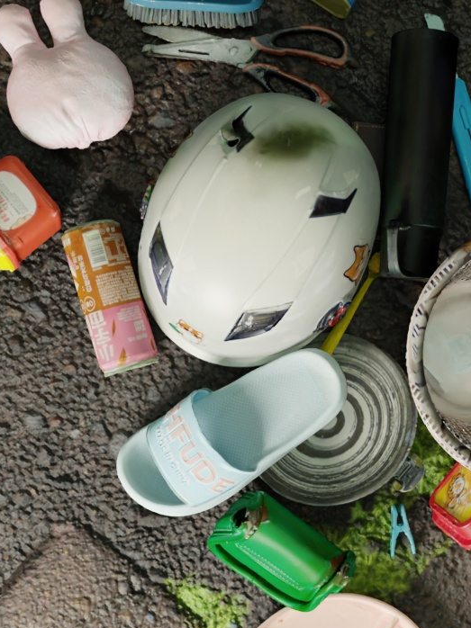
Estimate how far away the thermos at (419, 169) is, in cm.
81.9
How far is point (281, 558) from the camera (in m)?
0.764
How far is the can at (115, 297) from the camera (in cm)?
81.3
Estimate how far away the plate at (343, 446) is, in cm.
83.6
